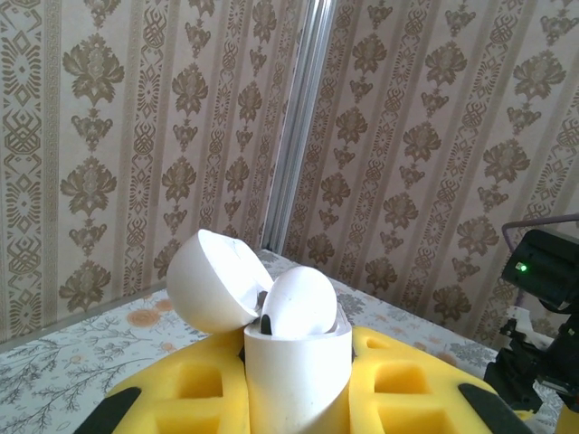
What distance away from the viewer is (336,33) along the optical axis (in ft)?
2.275

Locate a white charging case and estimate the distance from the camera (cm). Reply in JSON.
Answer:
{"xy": [298, 371], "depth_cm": 6.0}

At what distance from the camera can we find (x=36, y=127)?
357 millimetres

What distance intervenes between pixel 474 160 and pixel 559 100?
0.143 metres

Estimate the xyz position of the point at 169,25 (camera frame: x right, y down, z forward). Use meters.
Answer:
(-0.157, -0.245, 0.446)

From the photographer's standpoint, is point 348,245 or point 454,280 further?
point 348,245

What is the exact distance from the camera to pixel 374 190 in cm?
70.1

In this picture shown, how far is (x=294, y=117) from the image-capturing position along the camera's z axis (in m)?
0.739

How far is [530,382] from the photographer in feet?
1.155

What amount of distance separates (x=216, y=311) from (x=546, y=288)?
39.6cm

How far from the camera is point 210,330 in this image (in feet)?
0.230

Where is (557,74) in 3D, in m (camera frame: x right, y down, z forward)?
(0.404, -0.218, 0.531)

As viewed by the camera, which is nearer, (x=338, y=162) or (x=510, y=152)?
(x=510, y=152)

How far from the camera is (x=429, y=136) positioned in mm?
634

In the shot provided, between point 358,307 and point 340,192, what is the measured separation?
24.7 cm

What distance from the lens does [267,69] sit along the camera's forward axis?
63.7 cm

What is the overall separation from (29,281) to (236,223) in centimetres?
37.3

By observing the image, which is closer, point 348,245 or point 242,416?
point 242,416
